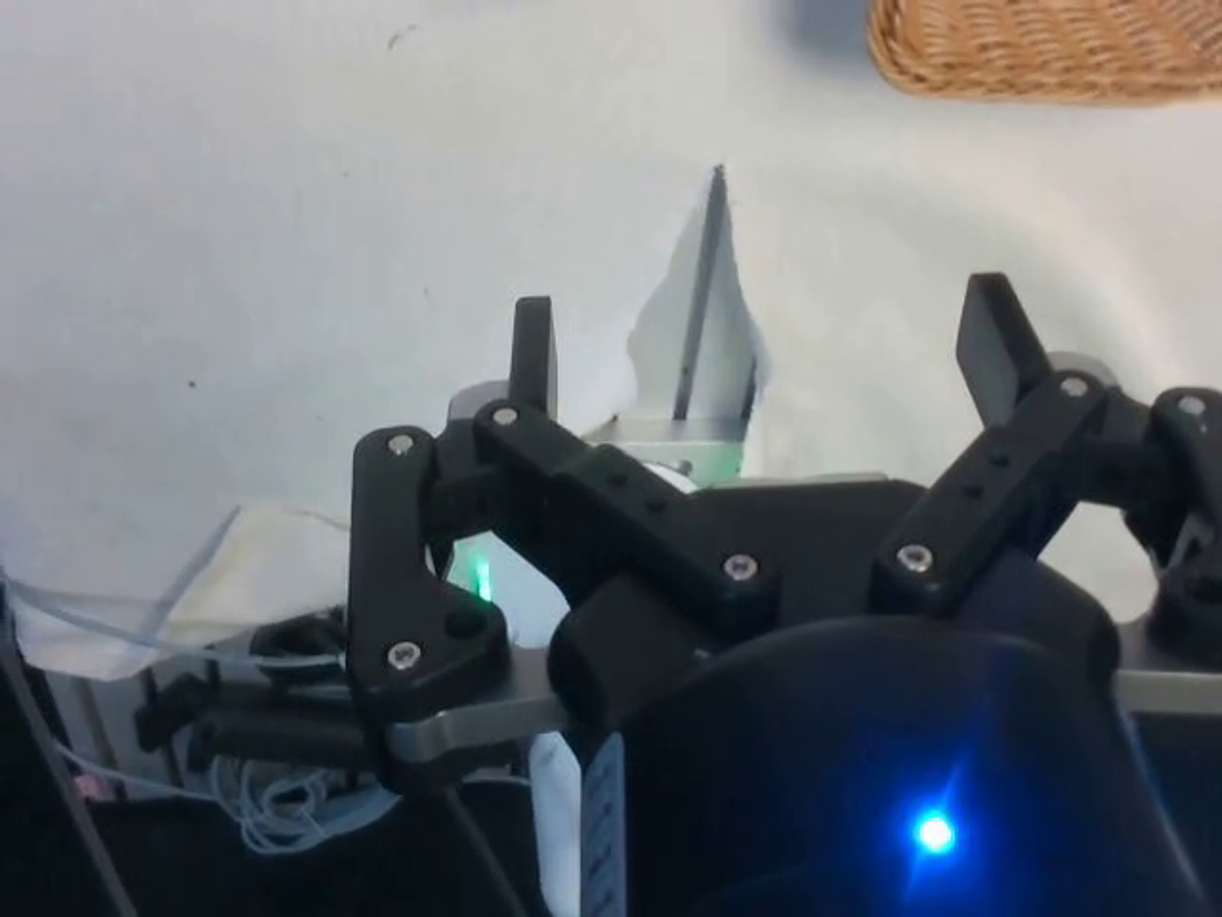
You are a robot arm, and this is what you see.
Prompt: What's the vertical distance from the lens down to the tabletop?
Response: Around 19.4 in.

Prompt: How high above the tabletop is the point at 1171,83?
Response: Around 2.3 in.

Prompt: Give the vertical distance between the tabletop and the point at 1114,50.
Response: Around 1.7 in.

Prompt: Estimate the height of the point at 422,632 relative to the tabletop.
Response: Around 15.7 in.

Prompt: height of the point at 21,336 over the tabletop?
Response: Around 0.0 in.

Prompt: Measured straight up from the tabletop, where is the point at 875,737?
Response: Around 17.1 in.

